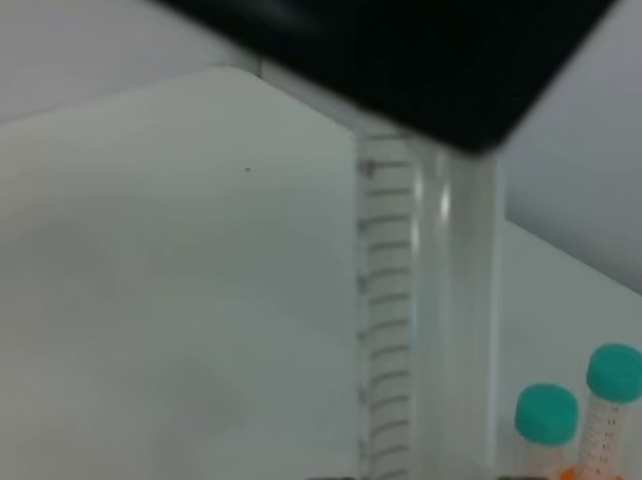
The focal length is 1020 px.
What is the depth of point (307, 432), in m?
0.480
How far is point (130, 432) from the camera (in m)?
0.472
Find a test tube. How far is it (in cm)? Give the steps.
Location: (548, 413)
Endpoints: (515, 422), (569, 441)
Size in the image = √((569 − 515)² + (441 − 422)²) = 57 px
Physical size ≈ 2.0 cm
Depth = focal length × physical size ÷ size in the image = 1020 × 2.0 ÷ 57 = 35.8 cm
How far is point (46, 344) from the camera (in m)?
0.517
